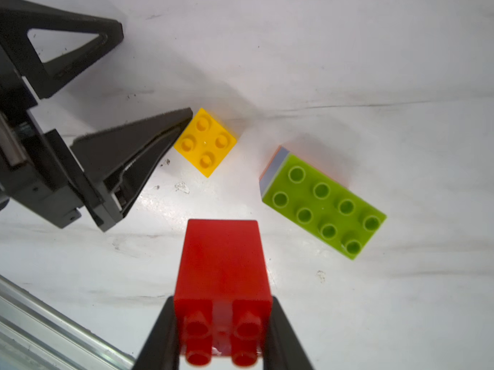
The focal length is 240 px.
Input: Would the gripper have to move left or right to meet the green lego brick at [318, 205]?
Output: My answer: right.
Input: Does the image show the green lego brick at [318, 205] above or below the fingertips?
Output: The green lego brick at [318, 205] appears above the fingertips in the image.
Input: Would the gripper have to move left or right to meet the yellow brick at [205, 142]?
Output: My answer: left.
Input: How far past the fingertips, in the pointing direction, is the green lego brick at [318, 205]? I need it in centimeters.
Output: Close to 5.6 centimeters.
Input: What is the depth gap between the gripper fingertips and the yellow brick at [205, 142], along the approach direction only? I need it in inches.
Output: Around 3.5 inches forward.
